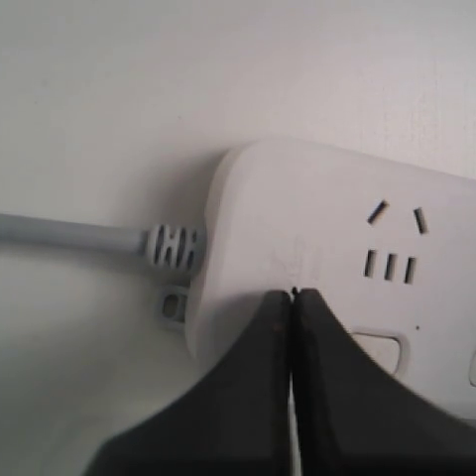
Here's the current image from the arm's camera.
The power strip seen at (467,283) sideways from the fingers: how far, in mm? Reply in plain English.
The sideways correction needed to align the end effector with the power strip seen at (467,283) is 51 mm right.
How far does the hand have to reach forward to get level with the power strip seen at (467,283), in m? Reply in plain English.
The approach depth from the fingertips to the power strip seen at (467,283) is about 0.025 m.
